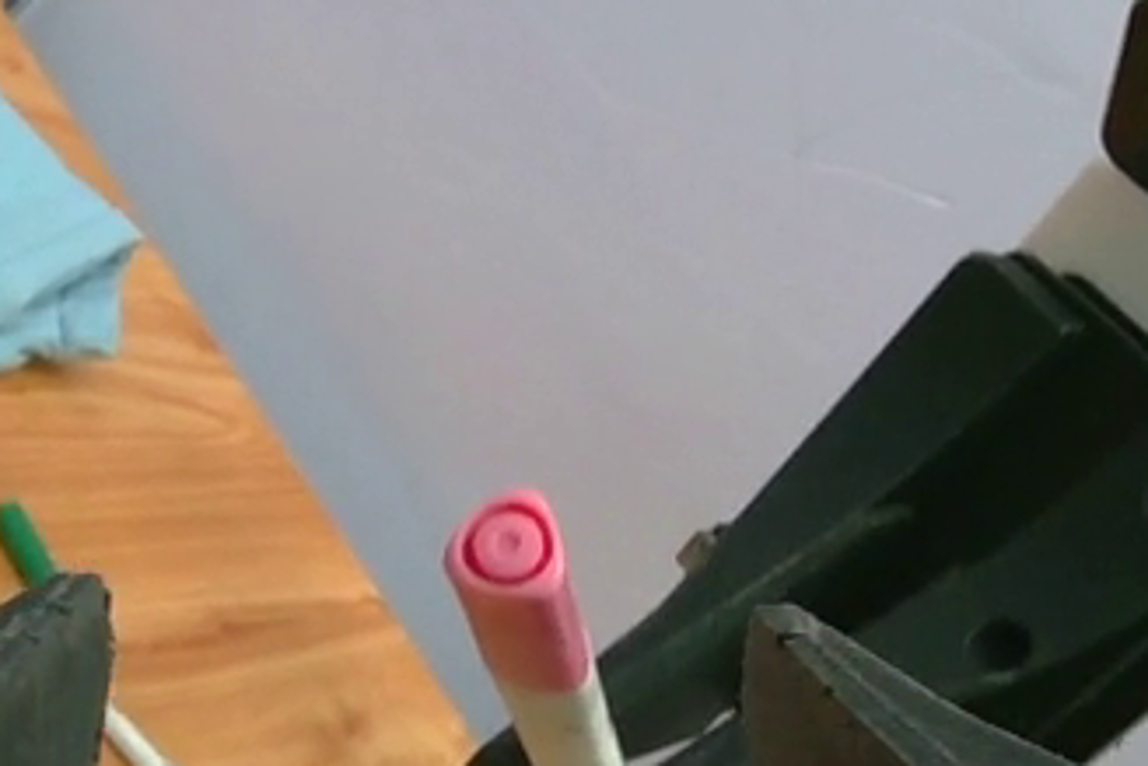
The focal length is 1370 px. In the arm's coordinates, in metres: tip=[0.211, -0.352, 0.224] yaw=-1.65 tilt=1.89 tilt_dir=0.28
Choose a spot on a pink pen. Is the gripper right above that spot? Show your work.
Pink pen: at (505, 554)
Where the gripper would land: below the picture
Gap right in the picture ≈ -0.004 m
Gap up in the picture ≈ -0.009 m (as if seen from straight overhead; perspective puts the point's pixel above the landing spot)
Picture right, in the arm's axes = (cos(yaw), sin(yaw)) = (cos(-1.65), sin(-1.65)) = (-0.079, -0.997)
Picture up, in the arm's axes = (-sin(yaw), cos(yaw)) = (0.997, -0.079)
Move = gap right · picture right + gap up · picture up = -0.004 · (-0.079, -0.997) + (-0.009) · (0.997, -0.079) = (-0.009, 0.005) m
New position = tip + move = (0.211, -0.352) + (-0.009, 0.005) = (0.202, -0.347) m
Length of the move = √((-0.009)² + 0.005²) = 0.010 m
Lined up (within 0.02 m)? 0.010 < 0.02, so yes
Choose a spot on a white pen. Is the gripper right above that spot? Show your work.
White pen: at (148, 764)
Where the gripper would land: below the picture
Gap right in the picture ≈ 0.077 m
Gap up in the picture ≈ 0.244 m
Picture right, in the arm's axes = (cos(yaw), sin(yaw)) = (cos(-1.65), sin(-1.65)) = (-0.079, -0.997)
Picture up, in the arm's axes = (-sin(yaw), cos(yaw)) = (0.997, -0.079)
Move = gap right · picture right + gap up · picture up = 0.077 · (-0.079, -0.997) + 0.244 · (0.997, -0.079) = (0.237, -0.096) m
New position = tip + move = (0.211, -0.352) + (0.237, -0.096) = (0.448, -0.448) m
Length of the move = √(0.237² + (-0.096)²) = 0.256 m
Lined up (within 0.02 m)? 0.256 ≥ 0.02, so no
